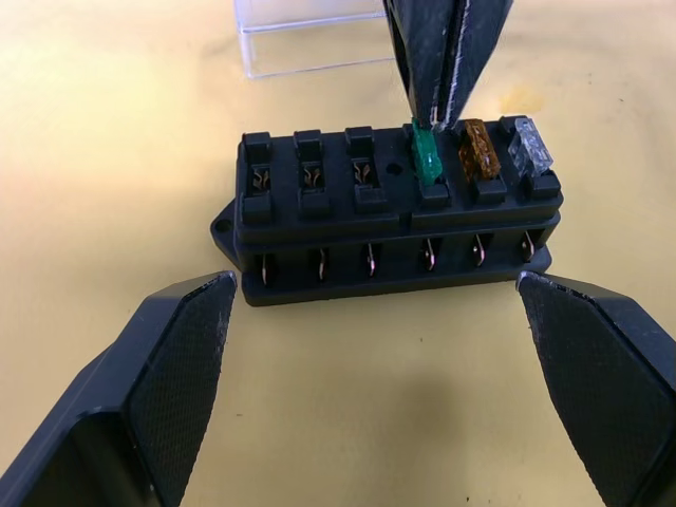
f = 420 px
Not the length, the width: how wide is the amber-brown fuse at (480, 161)?
-> 0.010 m
